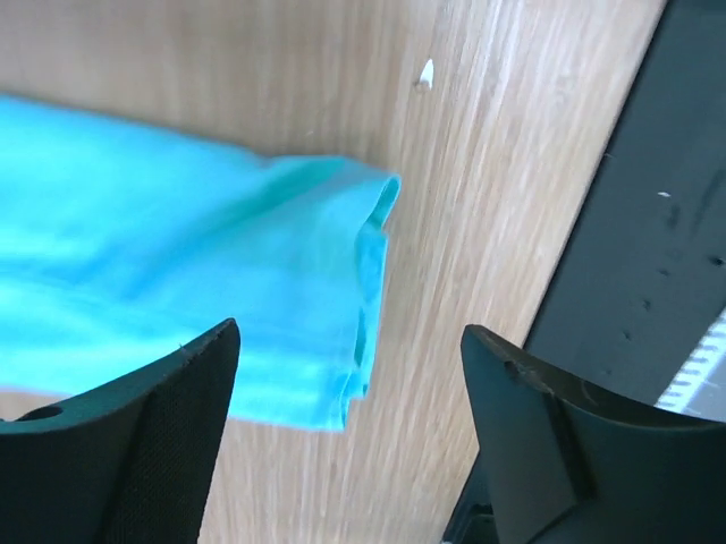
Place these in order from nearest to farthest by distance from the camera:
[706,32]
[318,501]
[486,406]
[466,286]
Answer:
[486,406] → [706,32] → [466,286] → [318,501]

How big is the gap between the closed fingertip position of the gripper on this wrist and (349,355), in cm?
9.7

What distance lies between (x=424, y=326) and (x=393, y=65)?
0.515 feet

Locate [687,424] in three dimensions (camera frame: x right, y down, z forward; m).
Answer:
(0.048, 0.022, 0.065)

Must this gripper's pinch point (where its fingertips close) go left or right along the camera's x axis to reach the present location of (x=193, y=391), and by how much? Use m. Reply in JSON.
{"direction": "left", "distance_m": 0.036}

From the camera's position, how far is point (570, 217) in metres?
0.242

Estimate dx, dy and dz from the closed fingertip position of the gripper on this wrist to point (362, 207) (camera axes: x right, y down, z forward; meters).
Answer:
(0.003, -0.050, 0.063)

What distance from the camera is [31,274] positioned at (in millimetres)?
261

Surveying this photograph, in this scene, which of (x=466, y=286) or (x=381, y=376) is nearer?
(x=466, y=286)

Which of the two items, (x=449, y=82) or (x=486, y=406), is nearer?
(x=486, y=406)

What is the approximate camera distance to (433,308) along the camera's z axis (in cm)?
28.0

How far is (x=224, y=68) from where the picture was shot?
0.207 m

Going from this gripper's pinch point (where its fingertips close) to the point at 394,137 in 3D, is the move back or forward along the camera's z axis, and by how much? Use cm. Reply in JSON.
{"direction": "forward", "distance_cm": 7.3}

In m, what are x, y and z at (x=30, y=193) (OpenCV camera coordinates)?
(-0.180, -0.044, 0.237)

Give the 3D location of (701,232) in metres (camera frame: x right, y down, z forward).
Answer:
(0.183, -0.023, 0.239)

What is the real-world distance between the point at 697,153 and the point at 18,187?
0.349 meters

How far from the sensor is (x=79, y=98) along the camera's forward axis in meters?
0.217

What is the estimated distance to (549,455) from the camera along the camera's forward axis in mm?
81

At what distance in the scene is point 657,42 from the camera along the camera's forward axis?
195 millimetres

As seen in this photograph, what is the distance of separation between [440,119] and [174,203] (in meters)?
0.145

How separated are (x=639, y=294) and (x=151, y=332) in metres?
0.292

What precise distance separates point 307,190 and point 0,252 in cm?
18.7

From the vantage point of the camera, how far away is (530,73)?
204 millimetres

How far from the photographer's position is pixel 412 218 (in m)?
0.247

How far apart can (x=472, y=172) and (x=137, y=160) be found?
17.2 centimetres

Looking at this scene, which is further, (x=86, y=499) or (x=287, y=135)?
(x=287, y=135)

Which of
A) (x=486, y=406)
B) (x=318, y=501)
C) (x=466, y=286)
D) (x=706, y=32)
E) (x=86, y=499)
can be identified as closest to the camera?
(x=86, y=499)
